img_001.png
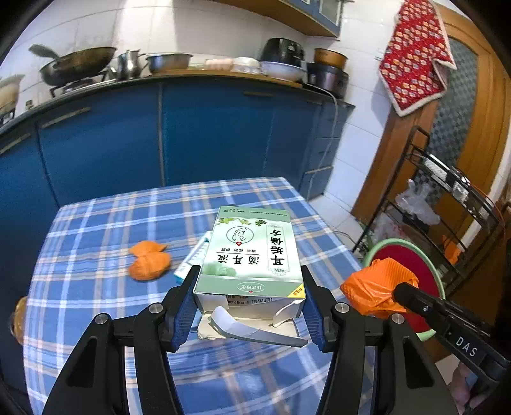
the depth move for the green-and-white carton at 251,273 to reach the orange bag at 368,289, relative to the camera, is farther
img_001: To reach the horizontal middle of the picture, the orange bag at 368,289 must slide left.
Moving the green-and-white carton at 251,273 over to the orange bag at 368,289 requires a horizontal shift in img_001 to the right.
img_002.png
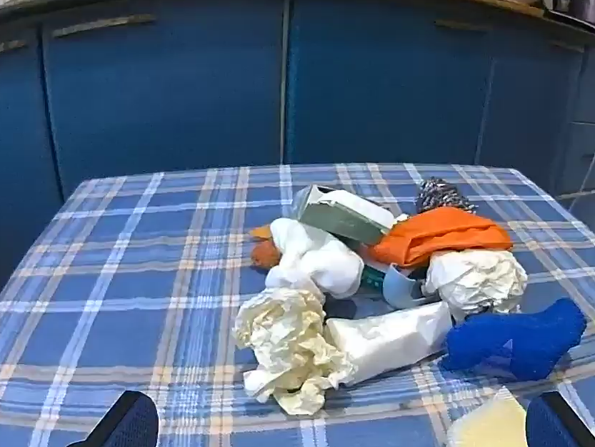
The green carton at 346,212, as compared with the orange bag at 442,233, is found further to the left in the image.
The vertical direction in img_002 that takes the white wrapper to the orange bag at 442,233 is up.
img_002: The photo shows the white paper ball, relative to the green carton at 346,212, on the right.
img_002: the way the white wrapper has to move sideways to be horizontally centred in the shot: left.
